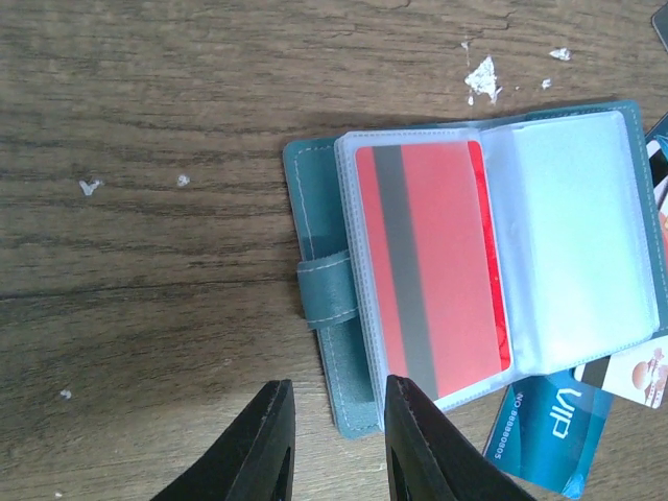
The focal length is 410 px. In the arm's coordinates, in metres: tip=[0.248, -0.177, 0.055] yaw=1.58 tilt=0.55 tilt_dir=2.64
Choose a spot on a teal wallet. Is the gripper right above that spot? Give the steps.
Teal wallet: at (326, 279)
Spot straight below the gripper: (300, 360)
Offset right in the image ≈ 0.005 m
Offset up in the image ≈ 0.029 m
Image right, in the arm's axes = (cos(yaw), sin(yaw)) = (cos(1.58), sin(1.58)) = (-0.009, 1.000)
Image up, in the arm's axes = (-sin(yaw), cos(yaw)) = (-1.000, -0.009)
Move = offset right × image right + offset up × image up = 0.005 × (-0.009, 1.000) + 0.029 × (-1.000, -0.009) = (-0.029, 0.005) m
Goal = tip + move = (0.248, -0.177) + (-0.029, 0.005) = (0.219, -0.172) m
Length of the move = √((-0.029)² + 0.005²) = 0.029 m
Lined up (within 0.02 m)? 0.029 ≥ 0.02, so no
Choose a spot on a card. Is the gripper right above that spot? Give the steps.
Card: at (425, 198)
Spot straight below the gripper: (300, 360)
Offset right in the image ≈ 0.039 m
Offset up in the image ≈ 0.055 m
Image right, in the arm's axes = (cos(yaw), sin(yaw)) = (cos(1.58), sin(1.58)) = (-0.009, 1.000)
Image up, in the arm's axes = (-sin(yaw), cos(yaw)) = (-1.000, -0.009)
Move = offset right × image right + offset up × image up = 0.039 × (-0.009, 1.000) + 0.055 × (-1.000, -0.009) = (-0.055, 0.039) m
Goal = tip + move = (0.248, -0.177) + (-0.055, 0.039) = (0.193, -0.138) m
Length of the move = √((-0.055)² + 0.039²) = 0.067 m
Lined up (within 0.02 m)? 0.067 ≥ 0.02, so no
